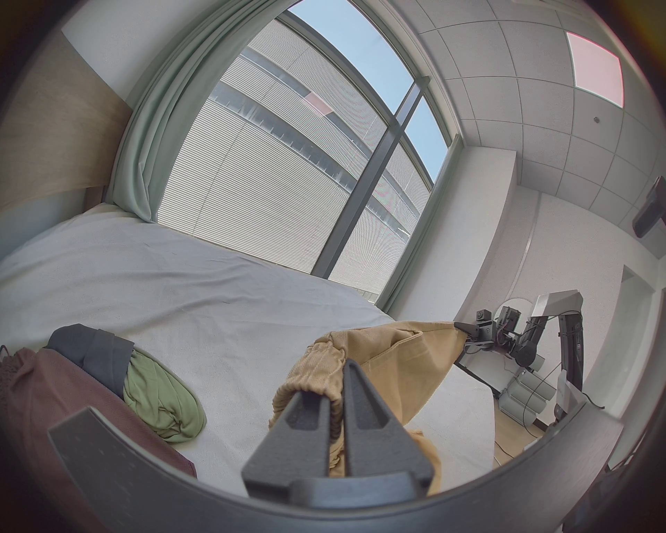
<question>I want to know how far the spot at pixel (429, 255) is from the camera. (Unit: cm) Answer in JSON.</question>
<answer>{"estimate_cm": 205.6}</answer>
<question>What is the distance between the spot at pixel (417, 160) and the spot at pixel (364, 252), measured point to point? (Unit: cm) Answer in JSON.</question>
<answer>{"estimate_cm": 127.0}</answer>
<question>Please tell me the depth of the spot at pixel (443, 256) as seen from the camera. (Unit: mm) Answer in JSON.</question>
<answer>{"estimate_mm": 1937}</answer>
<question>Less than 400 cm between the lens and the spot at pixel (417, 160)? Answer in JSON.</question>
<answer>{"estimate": true}</answer>
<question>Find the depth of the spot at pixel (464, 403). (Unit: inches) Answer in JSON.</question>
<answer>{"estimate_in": 20.6}</answer>
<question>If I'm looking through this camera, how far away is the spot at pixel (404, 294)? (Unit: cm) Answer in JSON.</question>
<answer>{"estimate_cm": 214.7}</answer>
